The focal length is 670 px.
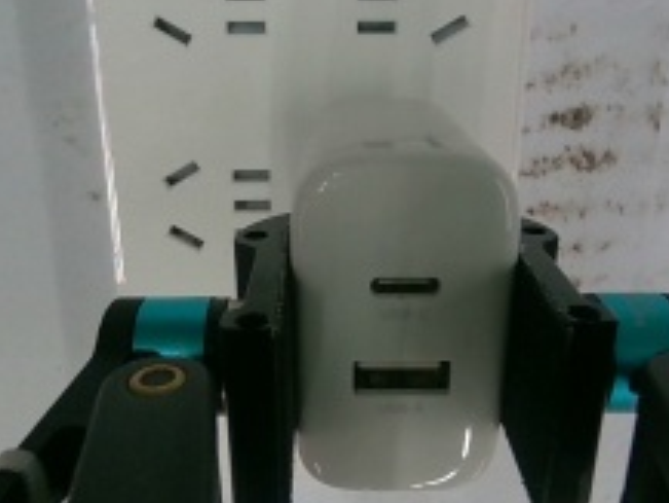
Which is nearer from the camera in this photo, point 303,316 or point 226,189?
point 303,316

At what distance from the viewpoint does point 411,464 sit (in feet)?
0.325

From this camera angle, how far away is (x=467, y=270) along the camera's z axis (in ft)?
0.294

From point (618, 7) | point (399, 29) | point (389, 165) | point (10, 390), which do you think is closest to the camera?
point (389, 165)

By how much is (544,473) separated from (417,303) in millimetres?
26

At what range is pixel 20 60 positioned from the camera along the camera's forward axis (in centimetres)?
15.5

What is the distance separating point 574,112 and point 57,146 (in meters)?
0.128

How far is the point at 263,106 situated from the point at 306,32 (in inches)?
0.66

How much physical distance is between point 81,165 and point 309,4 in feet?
0.242

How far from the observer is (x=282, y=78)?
0.430 ft

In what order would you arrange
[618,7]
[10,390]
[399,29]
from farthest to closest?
[10,390], [618,7], [399,29]

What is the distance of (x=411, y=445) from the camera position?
0.098 meters

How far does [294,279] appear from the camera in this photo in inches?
3.62

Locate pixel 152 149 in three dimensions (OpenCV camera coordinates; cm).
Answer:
(-3.7, -2.1, 13.5)

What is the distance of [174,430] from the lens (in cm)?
6.3

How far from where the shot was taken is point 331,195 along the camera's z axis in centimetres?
8.6

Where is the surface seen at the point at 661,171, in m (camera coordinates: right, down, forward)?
(0.083, -0.021, 0.171)

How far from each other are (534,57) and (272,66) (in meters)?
0.068

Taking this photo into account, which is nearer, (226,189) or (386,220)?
(386,220)

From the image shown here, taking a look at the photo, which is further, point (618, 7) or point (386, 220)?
point (618, 7)

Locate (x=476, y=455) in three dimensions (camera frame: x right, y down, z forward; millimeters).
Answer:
(21, 30, 99)

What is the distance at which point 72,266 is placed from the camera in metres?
0.173
